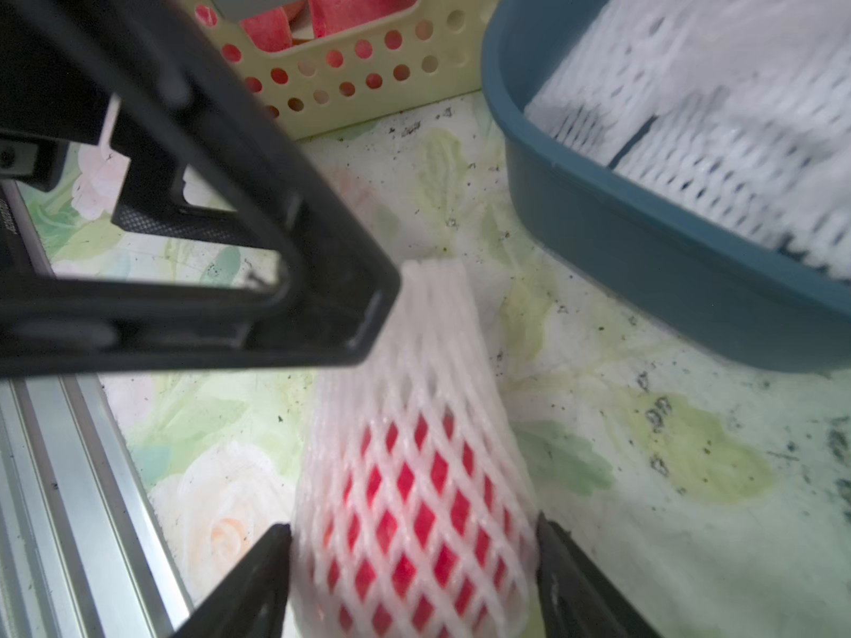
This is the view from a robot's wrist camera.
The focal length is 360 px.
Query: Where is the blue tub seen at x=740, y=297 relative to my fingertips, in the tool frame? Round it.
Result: 3 in right / 2 in up / 1 in forward
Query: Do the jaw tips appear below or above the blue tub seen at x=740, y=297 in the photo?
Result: below
